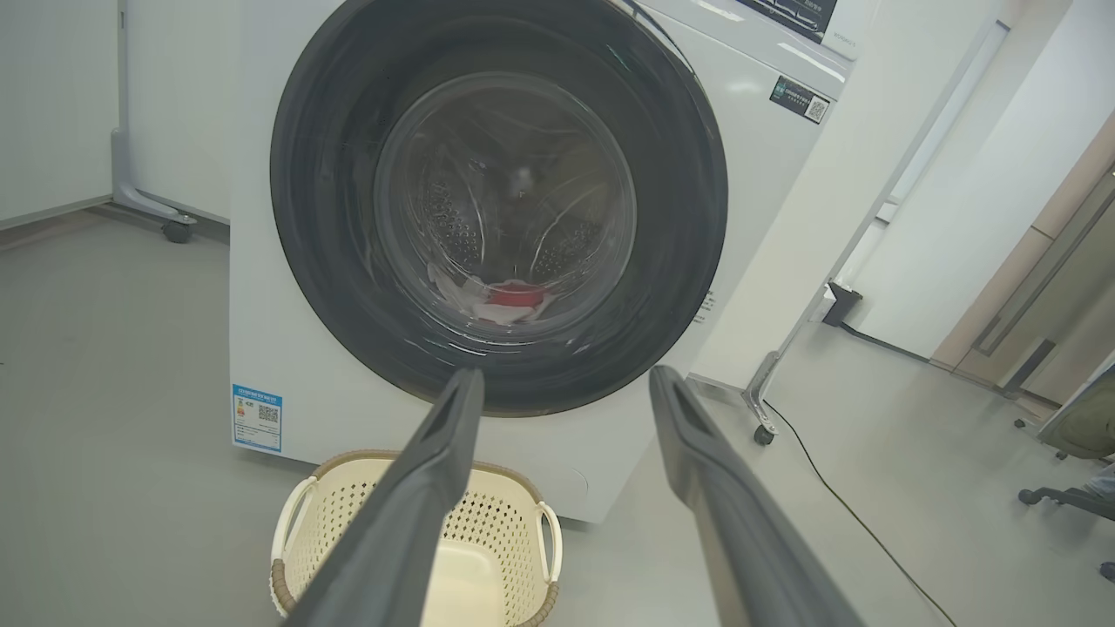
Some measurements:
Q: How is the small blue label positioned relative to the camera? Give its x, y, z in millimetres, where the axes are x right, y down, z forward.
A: (-399, 87, 560)
